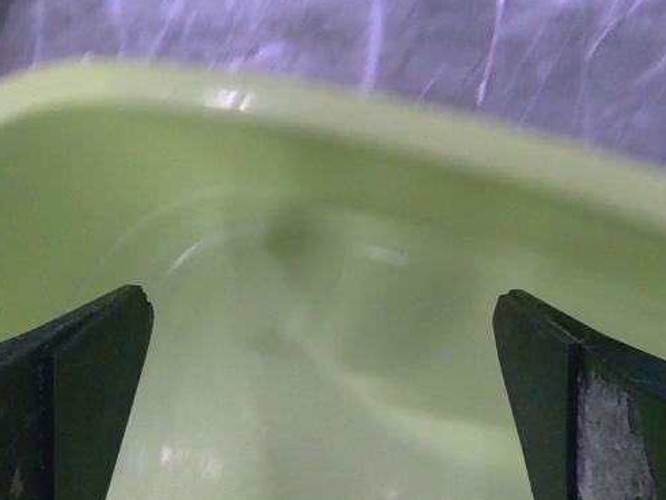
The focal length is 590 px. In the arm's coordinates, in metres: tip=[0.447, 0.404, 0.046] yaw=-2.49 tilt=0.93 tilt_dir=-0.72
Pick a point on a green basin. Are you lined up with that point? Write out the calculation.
Green basin: pixel (322, 219)
Going straight down, the gripper lands at: (349, 297)
Error right in the picture ~ -0.007 m
Error up in the picture ~ 0.023 m
Picture right, in the arm's axes = (cos(yaw), sin(yaw)) = (cos(-2.49), sin(-2.49)) = (-0.795, -0.606)
Picture up, in the arm's axes = (-sin(yaw), cos(yaw)) = (0.606, -0.795)
Move = error right * picture right + error up * picture up = -0.007 * (-0.795, -0.606) + 0.023 * (0.606, -0.795) = (0.020, -0.014) m
Goal = tip + move = (0.447, 0.404) + (0.020, -0.014) = (0.467, 0.390) m
Distance to move = sqrt(0.020**2 + (-0.014)**2) = 0.024 m
Lined up (within 0.02 m)? 0.024 >= 0.02, so no
